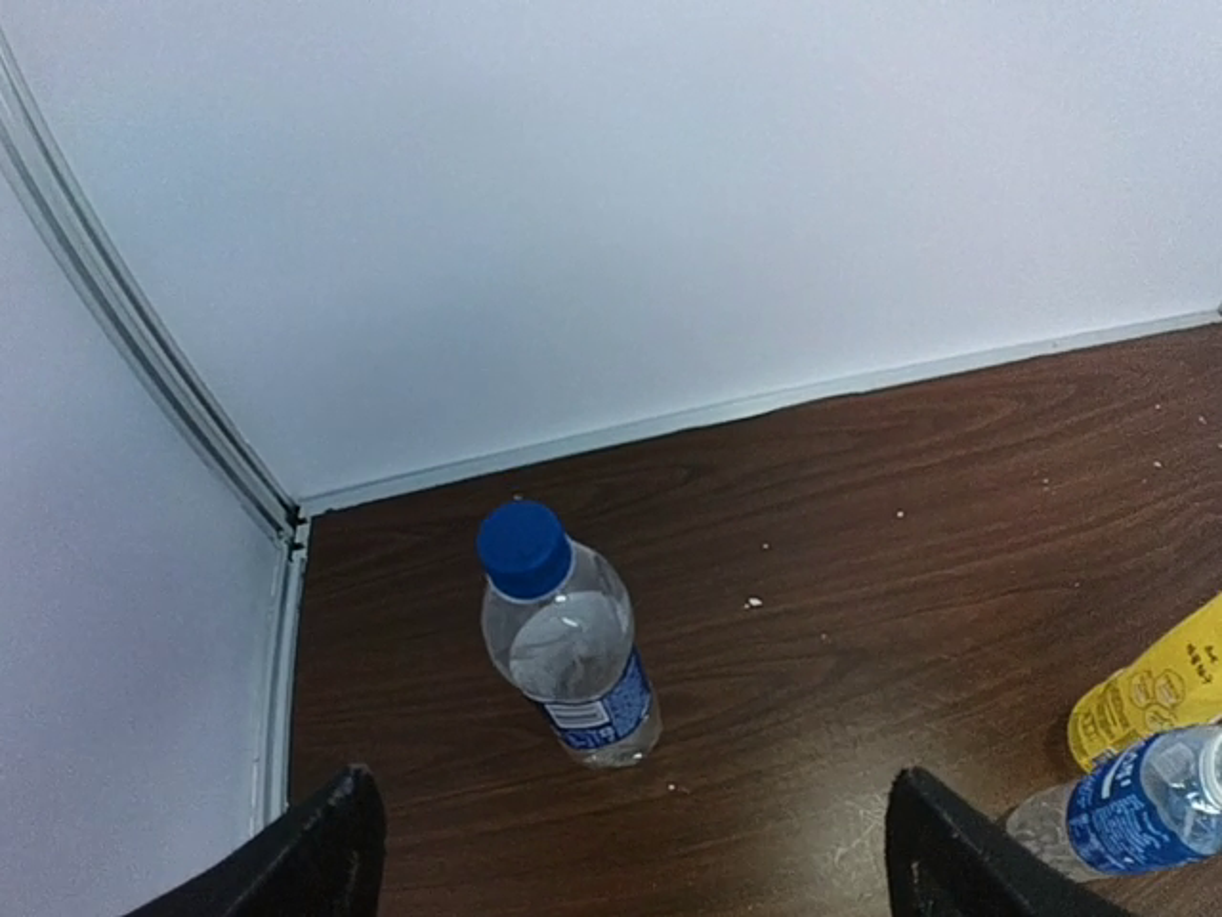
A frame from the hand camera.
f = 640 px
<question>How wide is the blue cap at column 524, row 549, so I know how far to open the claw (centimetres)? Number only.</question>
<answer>2.9</answer>
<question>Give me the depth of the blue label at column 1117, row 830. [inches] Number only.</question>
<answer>7.4</answer>
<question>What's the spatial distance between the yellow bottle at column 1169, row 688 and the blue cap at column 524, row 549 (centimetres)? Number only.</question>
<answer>32.6</answer>
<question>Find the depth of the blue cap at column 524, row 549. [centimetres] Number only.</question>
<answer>21.1</answer>
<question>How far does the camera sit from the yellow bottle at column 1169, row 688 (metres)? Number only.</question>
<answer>0.238</answer>
